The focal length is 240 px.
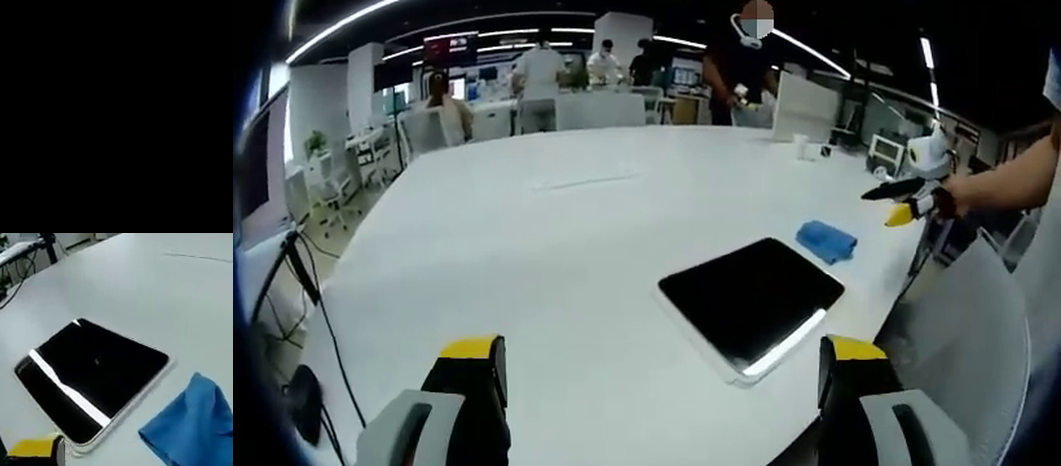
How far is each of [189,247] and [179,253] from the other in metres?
0.060

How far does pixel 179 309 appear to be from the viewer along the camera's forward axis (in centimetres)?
37.7

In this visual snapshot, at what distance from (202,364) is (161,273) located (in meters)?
0.313

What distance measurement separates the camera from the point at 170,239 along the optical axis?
2.438ft

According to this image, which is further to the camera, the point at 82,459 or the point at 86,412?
the point at 86,412

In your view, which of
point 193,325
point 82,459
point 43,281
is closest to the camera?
point 82,459

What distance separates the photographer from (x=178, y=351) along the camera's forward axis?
0.981 ft

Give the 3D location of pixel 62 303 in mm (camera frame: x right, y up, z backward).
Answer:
(-126, 100, -531)

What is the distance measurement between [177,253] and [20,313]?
1.433 feet

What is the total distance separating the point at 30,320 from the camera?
51.1 centimetres

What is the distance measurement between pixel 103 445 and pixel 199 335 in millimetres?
192

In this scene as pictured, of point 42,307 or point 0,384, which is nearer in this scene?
point 0,384

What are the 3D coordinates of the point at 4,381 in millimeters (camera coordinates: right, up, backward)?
(-188, -52, -364)

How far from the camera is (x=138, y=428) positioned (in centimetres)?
22.9

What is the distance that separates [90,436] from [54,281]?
54.8 cm

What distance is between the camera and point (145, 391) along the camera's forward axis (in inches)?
10.28

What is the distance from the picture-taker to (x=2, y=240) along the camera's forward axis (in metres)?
2.961

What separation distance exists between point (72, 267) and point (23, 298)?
19.4cm

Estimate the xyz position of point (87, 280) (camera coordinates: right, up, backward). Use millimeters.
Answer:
(-81, 173, -601)

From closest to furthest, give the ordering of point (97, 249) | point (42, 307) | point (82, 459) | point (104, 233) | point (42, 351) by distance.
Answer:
point (82, 459) < point (42, 351) < point (42, 307) < point (97, 249) < point (104, 233)

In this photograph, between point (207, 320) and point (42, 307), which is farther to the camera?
point (42, 307)

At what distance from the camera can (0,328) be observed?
534 millimetres

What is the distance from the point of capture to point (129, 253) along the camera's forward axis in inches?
27.48
